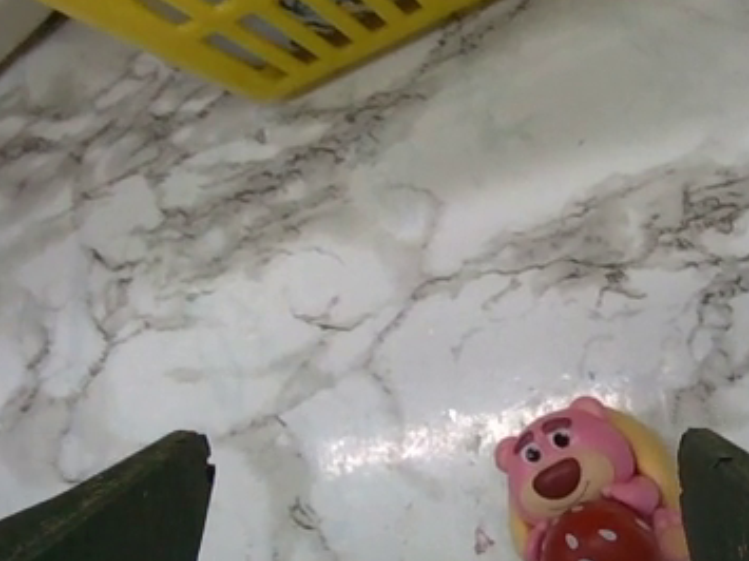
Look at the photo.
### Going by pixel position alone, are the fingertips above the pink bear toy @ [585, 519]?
Yes.

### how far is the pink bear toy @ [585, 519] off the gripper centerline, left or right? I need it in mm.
34 millimetres right.

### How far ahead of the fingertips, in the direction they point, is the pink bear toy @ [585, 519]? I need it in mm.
19 millimetres.

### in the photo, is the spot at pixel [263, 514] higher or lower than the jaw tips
Lower.

